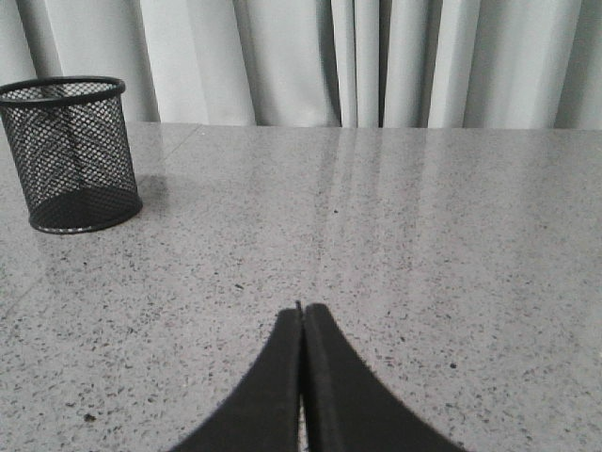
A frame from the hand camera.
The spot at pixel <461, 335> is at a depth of 24 centimeters.
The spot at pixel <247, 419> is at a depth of 7 centimeters.
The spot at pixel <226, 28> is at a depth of 57 centimeters.
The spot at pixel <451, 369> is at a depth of 21 centimeters.
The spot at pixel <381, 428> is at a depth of 6 centimeters.
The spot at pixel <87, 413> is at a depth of 19 centimeters.
